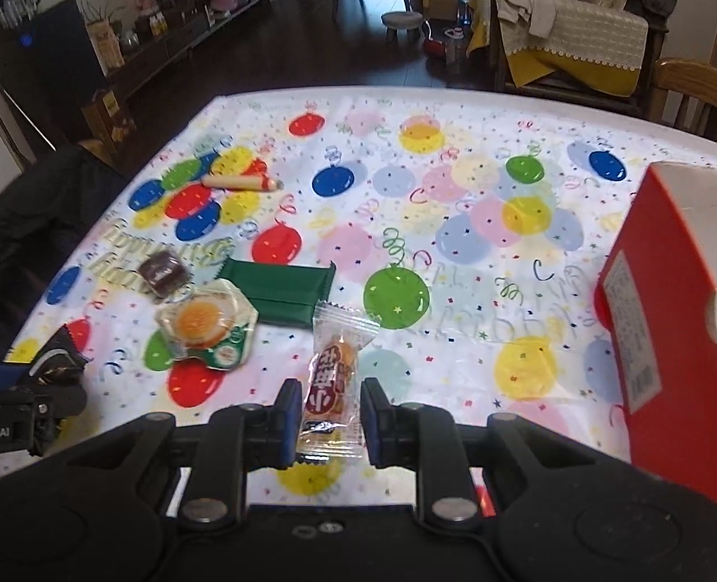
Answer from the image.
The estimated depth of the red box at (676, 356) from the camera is 17.1 cm.
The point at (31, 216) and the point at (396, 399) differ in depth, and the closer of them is the point at (396, 399).
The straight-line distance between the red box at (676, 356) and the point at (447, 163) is 26.7 cm.
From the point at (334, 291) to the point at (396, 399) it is 9.1 cm.
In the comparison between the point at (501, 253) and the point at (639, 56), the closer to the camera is the point at (501, 253).
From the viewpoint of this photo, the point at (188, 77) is 239.8 cm away.
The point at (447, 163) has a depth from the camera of 37.6 cm.
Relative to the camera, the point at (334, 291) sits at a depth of 29.5 cm.
